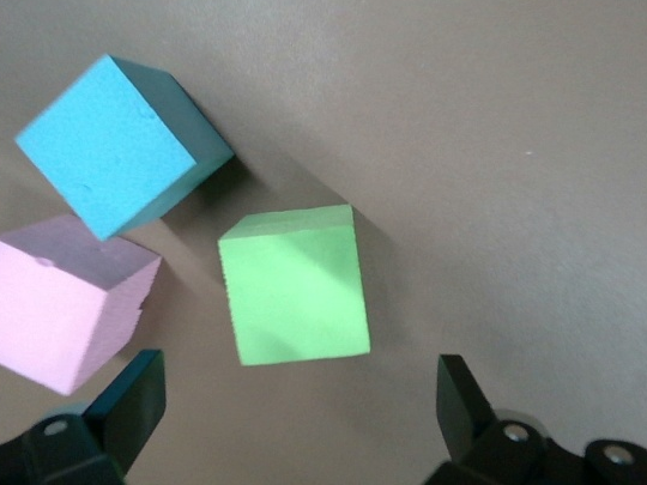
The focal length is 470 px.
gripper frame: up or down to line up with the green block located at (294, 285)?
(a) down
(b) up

b

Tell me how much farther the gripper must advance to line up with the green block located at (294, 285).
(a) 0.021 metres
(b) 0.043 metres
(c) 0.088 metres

b

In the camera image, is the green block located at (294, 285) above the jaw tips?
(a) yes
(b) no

a

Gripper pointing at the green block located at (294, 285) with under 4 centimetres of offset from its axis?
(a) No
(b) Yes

b

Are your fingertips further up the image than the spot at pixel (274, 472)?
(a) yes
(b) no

a

